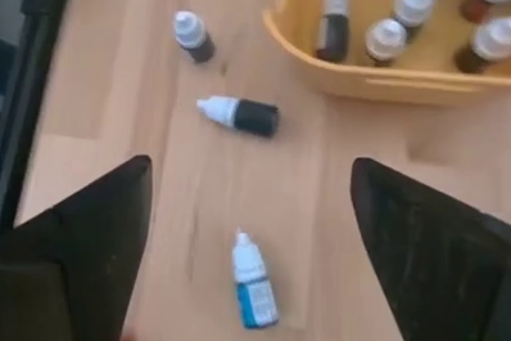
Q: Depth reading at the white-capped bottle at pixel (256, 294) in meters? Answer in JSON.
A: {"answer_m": 0.216}
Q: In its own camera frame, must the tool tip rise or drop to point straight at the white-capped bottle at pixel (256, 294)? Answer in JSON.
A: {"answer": "down"}
